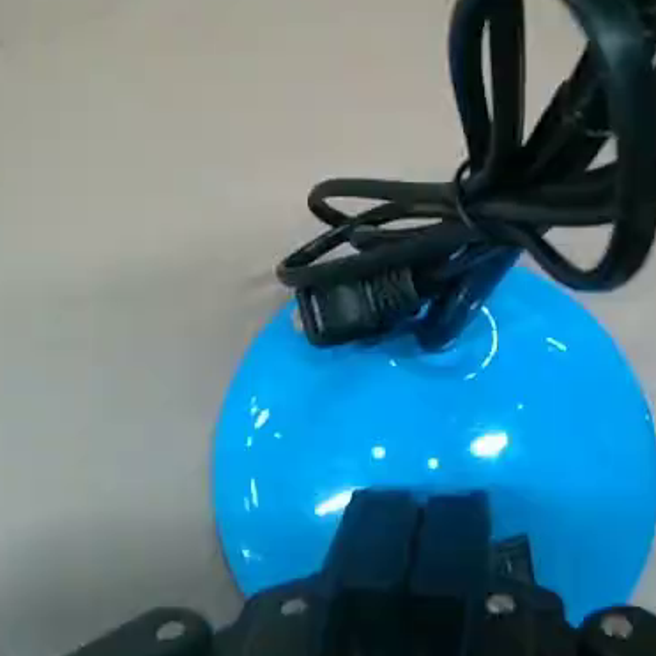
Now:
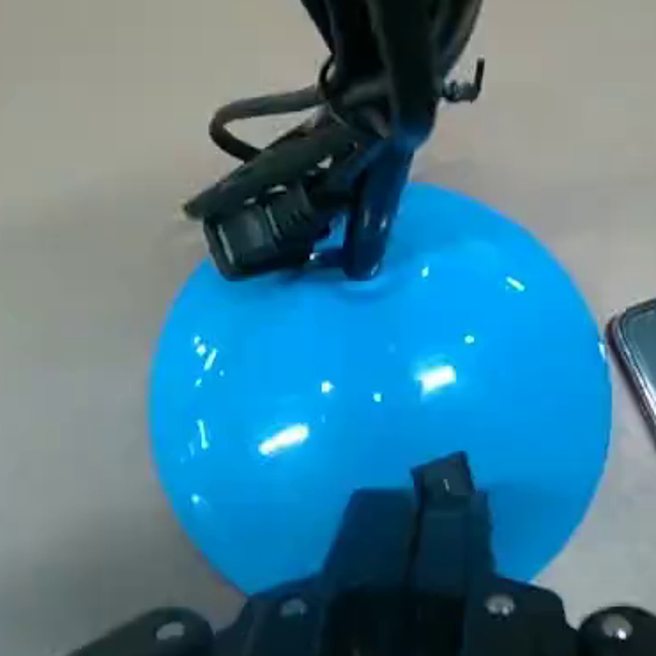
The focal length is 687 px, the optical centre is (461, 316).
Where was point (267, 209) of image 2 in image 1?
[367, 287]
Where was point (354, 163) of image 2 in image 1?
[470, 258]
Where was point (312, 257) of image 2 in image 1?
[393, 330]
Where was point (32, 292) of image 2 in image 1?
[101, 351]
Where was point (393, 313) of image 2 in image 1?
[464, 383]
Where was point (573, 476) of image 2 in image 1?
[636, 549]
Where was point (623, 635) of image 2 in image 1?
on the gripper
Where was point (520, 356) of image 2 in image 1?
[584, 427]
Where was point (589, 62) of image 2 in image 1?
hidden
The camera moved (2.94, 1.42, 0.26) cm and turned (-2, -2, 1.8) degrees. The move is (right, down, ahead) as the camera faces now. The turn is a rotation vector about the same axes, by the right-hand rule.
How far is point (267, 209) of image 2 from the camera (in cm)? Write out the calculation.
Match in image 1: (367, 287)
Lens distortion: small
With the camera's turn undone = (367, 287) rotated by (2, 2, -1.8) degrees = (390, 266)
Parallax in x = 390 - 267 = 123 px
Pixels from centre = 390 - 461 = -71 px
Depth = (focal length * move right - pixels from centre * move ahead) / parallax = (687 * 2.94 - (-71) * 0.26) / 123 = (2019.78 - (-18.46)) / 123 = 2038.24 / 123 = 16.6 cm
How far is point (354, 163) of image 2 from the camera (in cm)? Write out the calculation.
Match in image 1: (470, 258)
Lens distortion: small
With the camera's turn undone = (470, 258) rotated by (2, 2, -1.8) degrees = (492, 233)
Parallax in x = 492 - 354 = 138 px
Pixels from centre = 492 - 461 = 31 px
Depth = (focal length * move right - pixels from centre * move ahead) / parallax = (687 * 2.94 - 31 * 0.26) / 138 = (2019.78 - 8.06) / 138 = 2011.72 / 138 = 14.6 cm
